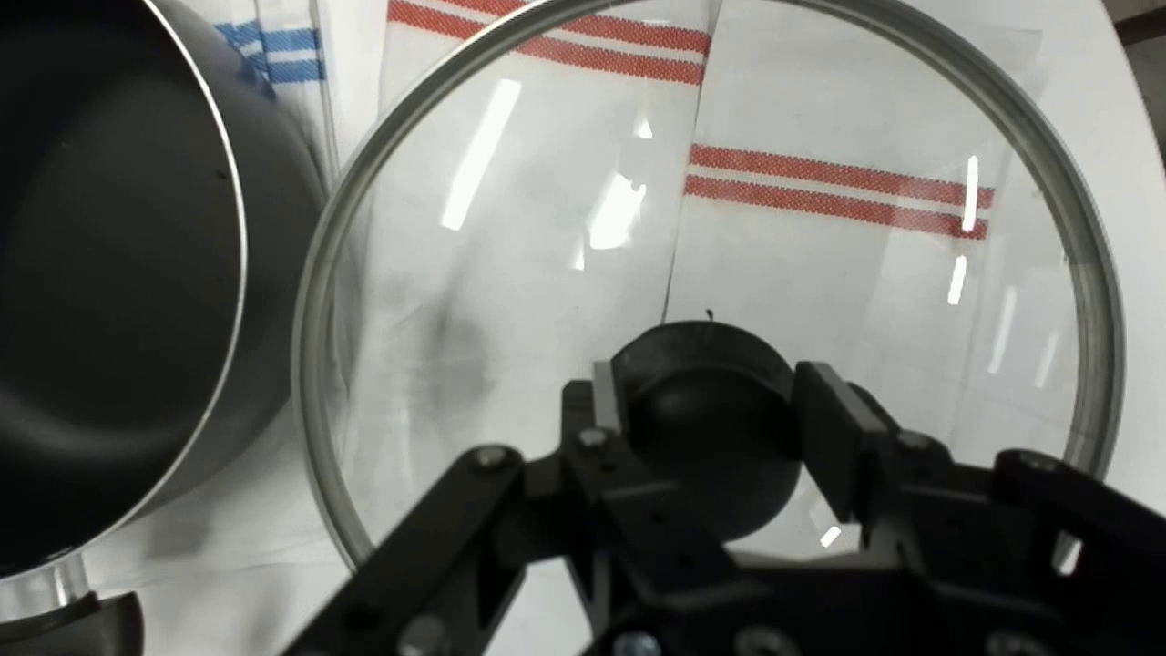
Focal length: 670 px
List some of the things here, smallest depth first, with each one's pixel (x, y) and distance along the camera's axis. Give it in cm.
white red-striped towel: [846, 206]; 31.4 cm
white blue-striped towel: [278, 42]; 31.6 cm
white red-striped towel: [523, 233]; 31.9 cm
black cooking pot: [159, 209]; 32.8 cm

